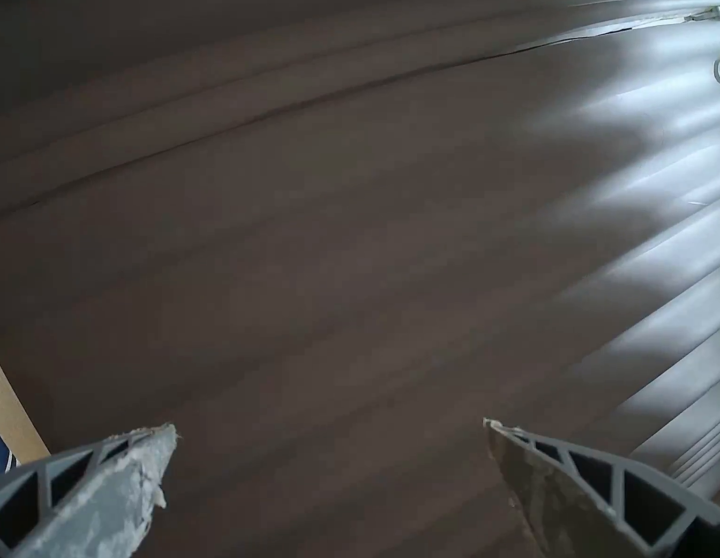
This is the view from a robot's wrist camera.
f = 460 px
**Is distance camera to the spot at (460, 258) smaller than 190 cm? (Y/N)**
Y.

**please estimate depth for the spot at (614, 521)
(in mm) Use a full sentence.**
The spot at (614, 521) has a depth from the camera of 66 mm.

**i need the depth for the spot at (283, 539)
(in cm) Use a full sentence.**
In camera coordinates, the spot at (283, 539) has a depth of 97.3 cm.

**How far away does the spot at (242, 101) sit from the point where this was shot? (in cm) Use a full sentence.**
The camera is separated from the spot at (242, 101) by 84.6 cm.

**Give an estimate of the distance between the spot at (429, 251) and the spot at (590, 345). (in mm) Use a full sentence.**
Measured point to point, the spot at (429, 251) and the spot at (590, 345) are 589 mm apart.

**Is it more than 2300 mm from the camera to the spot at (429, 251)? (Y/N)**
N.

